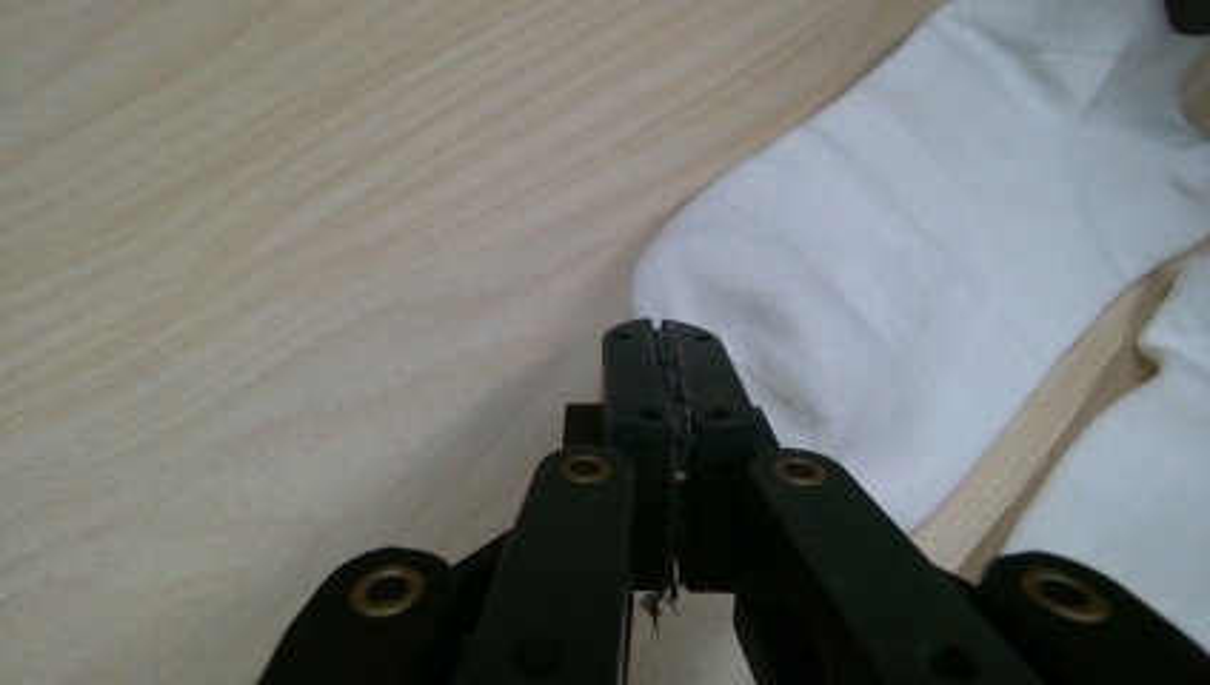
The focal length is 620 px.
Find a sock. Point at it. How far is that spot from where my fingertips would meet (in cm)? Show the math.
Where the fingertips would meet: pixel (658, 384), depth ≈ 11.4 cm
Sock: pixel (900, 258), depth ≈ 13.8 cm
Forward = object depth - fingertip depth = 13.8 - 11.4 = 2.4 cm
Right of the fingertips ≈ 5.6 cm
Down from the fingertips ≈ -2.6 cm
Straight-line distance = √(forward² + right² + down²) = √(2.4² + 5.6² + (-2.6)²) = 6.6 cm
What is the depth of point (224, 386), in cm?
11.9
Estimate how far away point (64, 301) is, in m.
0.12
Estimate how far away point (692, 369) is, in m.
0.09
